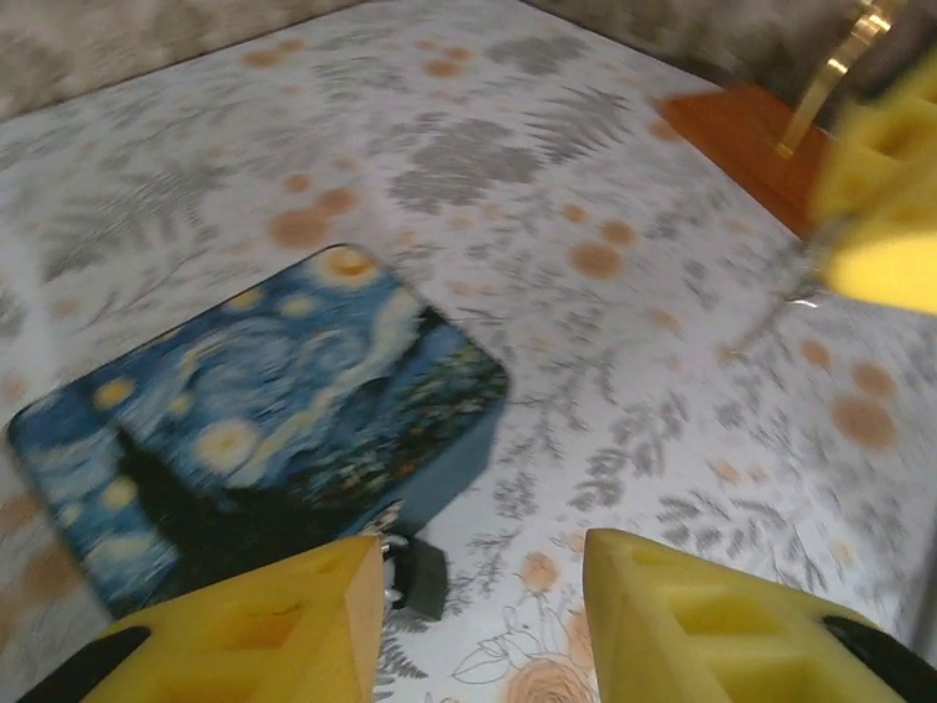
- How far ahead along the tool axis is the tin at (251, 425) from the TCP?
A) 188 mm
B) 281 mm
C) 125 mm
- C) 125 mm
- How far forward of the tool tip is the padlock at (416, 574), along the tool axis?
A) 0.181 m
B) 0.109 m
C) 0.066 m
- B) 0.109 m
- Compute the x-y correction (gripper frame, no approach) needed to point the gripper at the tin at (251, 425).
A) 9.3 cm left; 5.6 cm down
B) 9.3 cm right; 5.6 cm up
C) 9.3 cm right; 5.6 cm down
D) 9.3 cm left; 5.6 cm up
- A) 9.3 cm left; 5.6 cm down
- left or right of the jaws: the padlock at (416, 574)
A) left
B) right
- A) left
